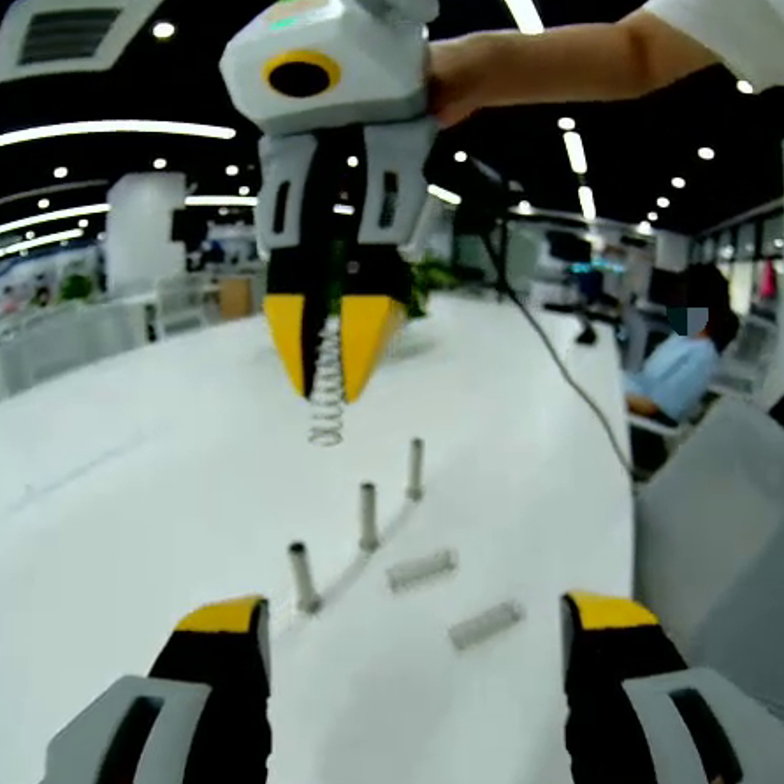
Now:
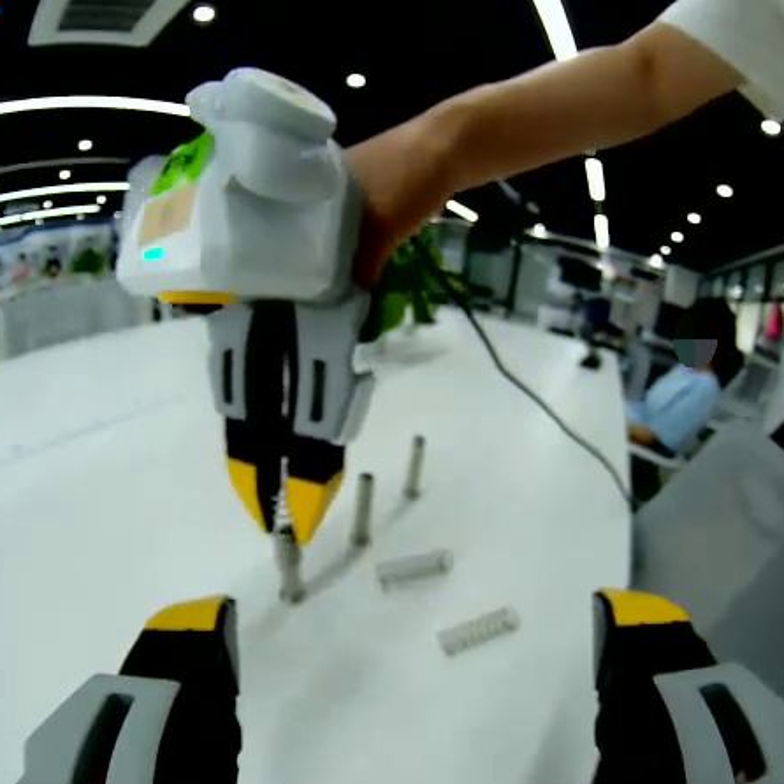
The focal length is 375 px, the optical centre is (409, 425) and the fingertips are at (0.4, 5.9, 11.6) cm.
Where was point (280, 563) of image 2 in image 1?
[295, 576]
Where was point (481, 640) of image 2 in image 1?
[489, 633]
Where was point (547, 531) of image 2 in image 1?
[550, 519]
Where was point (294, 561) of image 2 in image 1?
[308, 573]
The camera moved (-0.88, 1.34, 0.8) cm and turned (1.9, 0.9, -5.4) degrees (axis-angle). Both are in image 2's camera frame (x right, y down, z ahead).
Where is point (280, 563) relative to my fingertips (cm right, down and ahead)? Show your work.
Match in image 1: (295, 576)
Lens distortion: too large to triangulate
Depth ≈ 19.6 cm
Right of the camera ≈ -7.4 cm
Down from the camera ≈ 8.0 cm
Offset = (right, down, depth) - fingertips = (-7.4, 8.0, 19.6) - (0.4, 5.9, 11.6) = (-7.8, 2.1, 8.0) cm
If I closed now, would that point be between the fingertips? no
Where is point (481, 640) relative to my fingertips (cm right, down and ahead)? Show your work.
Match in image 1: (489, 633)
Lens distortion: too large to triangulate
Depth ≈ 20.1 cm
Right of the camera ≈ 4.4 cm
Down from the camera ≈ 13.3 cm
Offset = (right, down, depth) - fingertips = (4.4, 13.3, 20.1) - (0.4, 5.9, 11.6) = (4.0, 7.4, 8.5) cm
If I closed now, would that point be between the fingertips? no
